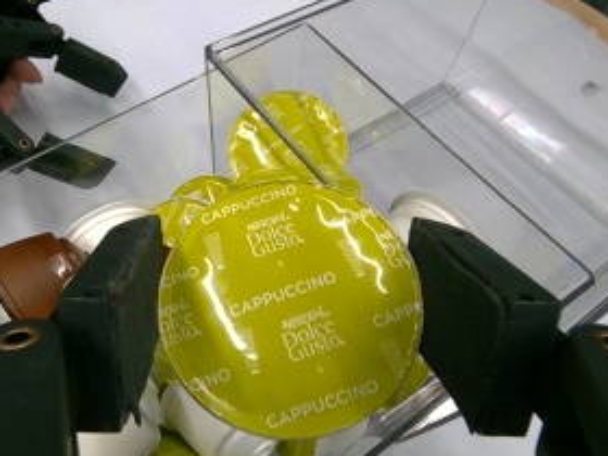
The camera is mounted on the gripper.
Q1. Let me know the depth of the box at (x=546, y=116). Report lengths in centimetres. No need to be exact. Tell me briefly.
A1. Looks like 32 centimetres.

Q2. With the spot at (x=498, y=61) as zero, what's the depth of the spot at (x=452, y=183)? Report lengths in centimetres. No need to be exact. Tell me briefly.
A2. Approximately -14 centimetres.

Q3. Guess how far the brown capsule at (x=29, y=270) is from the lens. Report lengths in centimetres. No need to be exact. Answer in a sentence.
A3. I'd estimate 16 centimetres.

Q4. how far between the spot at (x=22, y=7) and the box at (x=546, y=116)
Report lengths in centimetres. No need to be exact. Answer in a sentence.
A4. It's about 32 centimetres.

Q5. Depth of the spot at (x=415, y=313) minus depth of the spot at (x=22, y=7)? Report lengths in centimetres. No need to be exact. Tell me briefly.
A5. Close to -15 centimetres.

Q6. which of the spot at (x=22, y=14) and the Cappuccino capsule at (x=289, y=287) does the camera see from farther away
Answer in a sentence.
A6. The spot at (x=22, y=14) is more distant.

